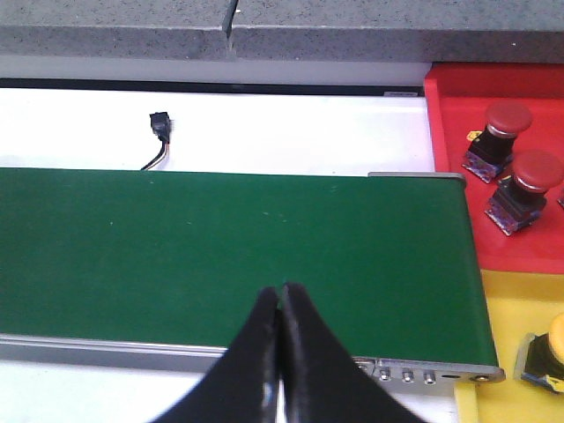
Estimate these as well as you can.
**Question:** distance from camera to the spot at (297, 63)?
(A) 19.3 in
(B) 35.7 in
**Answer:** (A) 19.3 in

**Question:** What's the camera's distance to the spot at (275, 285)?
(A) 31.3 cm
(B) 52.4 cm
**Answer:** (A) 31.3 cm

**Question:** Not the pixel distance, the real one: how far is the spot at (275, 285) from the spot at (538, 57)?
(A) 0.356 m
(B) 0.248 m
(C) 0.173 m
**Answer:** (A) 0.356 m

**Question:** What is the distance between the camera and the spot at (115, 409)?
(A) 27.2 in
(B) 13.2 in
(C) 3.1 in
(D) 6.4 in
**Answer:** (B) 13.2 in

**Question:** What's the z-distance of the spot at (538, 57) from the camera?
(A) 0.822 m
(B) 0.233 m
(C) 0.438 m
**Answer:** (C) 0.438 m

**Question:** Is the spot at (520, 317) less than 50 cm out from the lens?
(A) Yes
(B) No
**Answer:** (A) Yes

